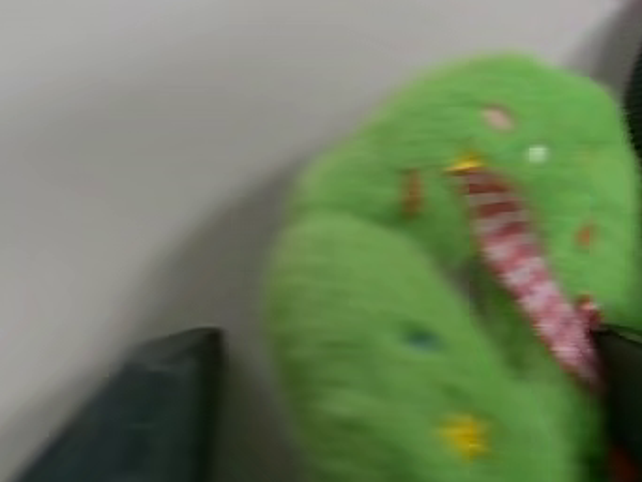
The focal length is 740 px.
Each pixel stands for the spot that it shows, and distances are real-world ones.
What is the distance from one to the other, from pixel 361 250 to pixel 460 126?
0.083ft

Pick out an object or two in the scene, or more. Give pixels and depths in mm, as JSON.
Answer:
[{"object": "charm", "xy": [443, 381], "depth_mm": 83}]

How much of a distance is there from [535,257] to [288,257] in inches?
1.30

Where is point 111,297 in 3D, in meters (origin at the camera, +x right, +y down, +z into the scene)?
(-0.032, 0.009, 0.113)

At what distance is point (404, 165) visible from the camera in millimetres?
101

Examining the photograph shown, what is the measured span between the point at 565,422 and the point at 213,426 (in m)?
0.05

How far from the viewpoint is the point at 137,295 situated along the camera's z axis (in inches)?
4.47

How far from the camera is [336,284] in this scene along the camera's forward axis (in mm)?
88

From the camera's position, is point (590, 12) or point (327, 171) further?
point (590, 12)

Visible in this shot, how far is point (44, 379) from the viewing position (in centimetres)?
10.6

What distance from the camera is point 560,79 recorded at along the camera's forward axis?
4.44 inches

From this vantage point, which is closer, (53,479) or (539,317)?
(53,479)

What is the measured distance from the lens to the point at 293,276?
9.1cm

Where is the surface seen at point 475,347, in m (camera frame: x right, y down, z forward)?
(0.019, 0.013, 0.088)

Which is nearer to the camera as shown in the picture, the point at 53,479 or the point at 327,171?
the point at 53,479

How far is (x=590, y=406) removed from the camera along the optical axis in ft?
0.31

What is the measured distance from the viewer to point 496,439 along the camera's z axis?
0.270 ft

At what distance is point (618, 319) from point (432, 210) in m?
0.03
